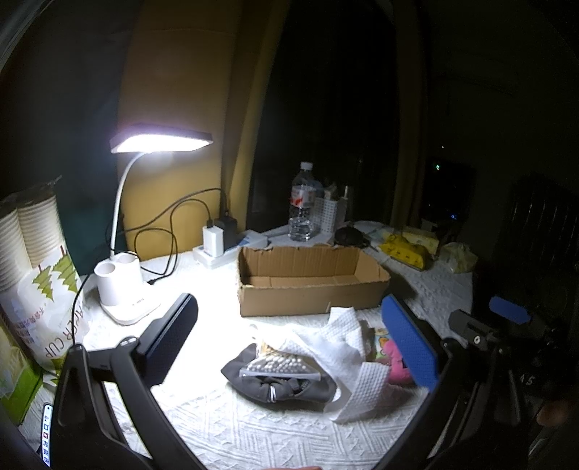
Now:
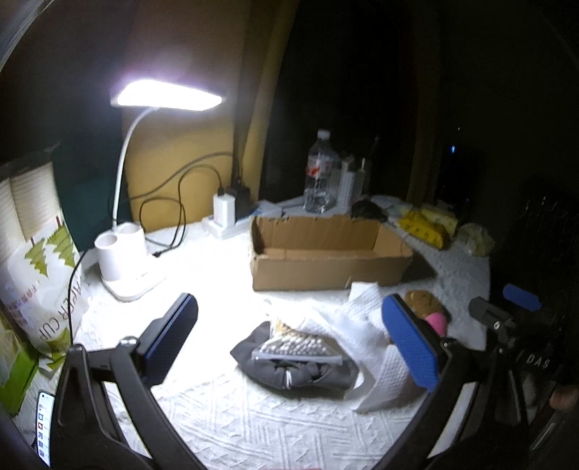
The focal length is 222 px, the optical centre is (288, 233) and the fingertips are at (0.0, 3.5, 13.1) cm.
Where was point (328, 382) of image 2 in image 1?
[308, 396]
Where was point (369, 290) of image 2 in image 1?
[346, 314]
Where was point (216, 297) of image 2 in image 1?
[207, 322]
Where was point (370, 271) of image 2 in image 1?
[349, 295]
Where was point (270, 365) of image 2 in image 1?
[256, 382]
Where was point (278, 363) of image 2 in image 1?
[264, 379]
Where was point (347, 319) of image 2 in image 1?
[325, 340]
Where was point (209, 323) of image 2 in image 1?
[201, 345]
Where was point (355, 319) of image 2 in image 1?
[332, 341]
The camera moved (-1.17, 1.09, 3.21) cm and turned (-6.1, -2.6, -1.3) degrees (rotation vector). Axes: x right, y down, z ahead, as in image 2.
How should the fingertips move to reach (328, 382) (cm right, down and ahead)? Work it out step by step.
Same point in image 1: (308, 396)
Lens distortion: too large to triangulate
Depth ≈ 17.4 cm
Right of the camera ≈ 3.8 cm
Down from the camera ≈ 14.1 cm
From the fingertips = (right, down, depth) - fingertips = (3.8, 14.1, 17.4) - (0.0, 3.5, 13.1) = (3.8, 10.6, 4.3) cm
Between the fingers? no
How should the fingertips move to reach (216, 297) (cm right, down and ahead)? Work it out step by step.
Same point in image 1: (207, 322)
Lens distortion: too large to triangulate
Depth ≈ 29.4 cm
Right of the camera ≈ -10.1 cm
Down from the camera ≈ 9.1 cm
From the fingertips = (right, down, depth) - fingertips = (-10.1, 9.1, 29.4) - (0.0, 3.5, 13.1) = (-10.1, 5.6, 16.3) cm
Between the fingers? no
